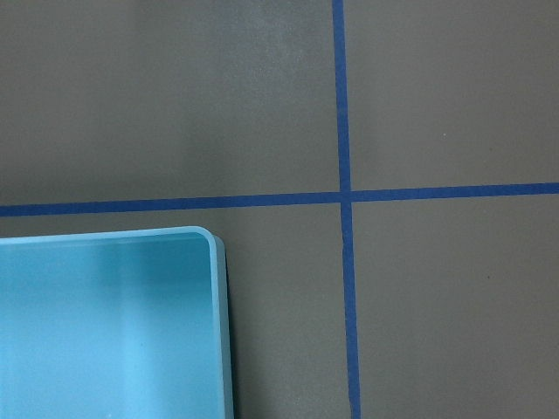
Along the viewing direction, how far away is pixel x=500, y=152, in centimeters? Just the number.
37.2

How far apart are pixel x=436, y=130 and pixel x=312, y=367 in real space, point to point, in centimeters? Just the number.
24.7

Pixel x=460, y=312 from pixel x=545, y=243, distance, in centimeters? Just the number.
10.1

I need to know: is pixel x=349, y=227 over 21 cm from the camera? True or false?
true

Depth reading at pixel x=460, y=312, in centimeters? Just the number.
36.9

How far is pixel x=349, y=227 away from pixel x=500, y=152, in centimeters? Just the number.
15.6

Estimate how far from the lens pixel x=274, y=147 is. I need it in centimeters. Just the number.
37.4

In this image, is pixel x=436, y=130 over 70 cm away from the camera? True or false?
false

